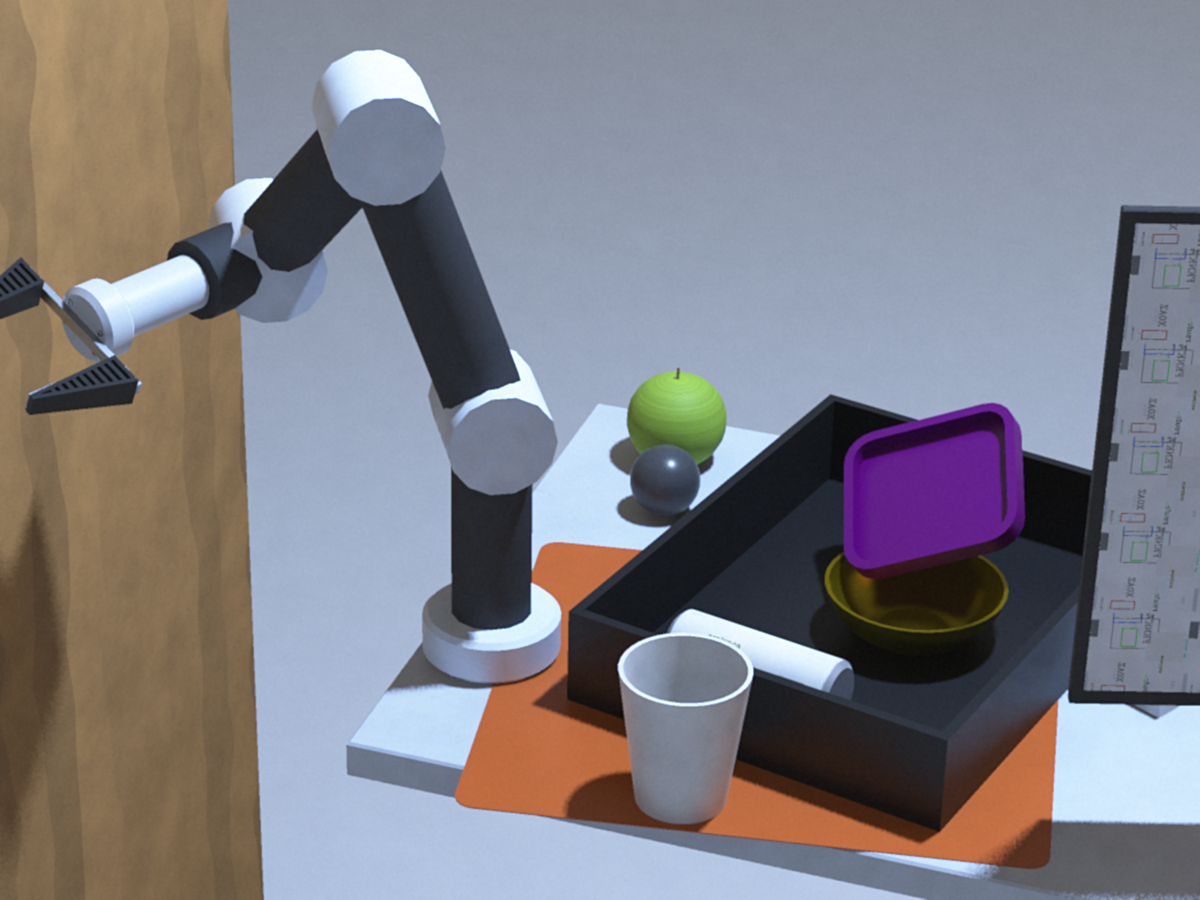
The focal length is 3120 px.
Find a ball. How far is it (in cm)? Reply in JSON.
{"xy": [665, 480], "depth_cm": 246.5}
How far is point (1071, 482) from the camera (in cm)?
242.8
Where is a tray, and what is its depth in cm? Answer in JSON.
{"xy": [933, 491], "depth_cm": 235.6}
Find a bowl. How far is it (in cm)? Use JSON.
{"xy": [919, 604], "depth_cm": 237.3}
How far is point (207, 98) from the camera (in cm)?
261.4
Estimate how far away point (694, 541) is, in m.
2.359
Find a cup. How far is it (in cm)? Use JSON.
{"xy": [683, 722], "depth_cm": 207.6}
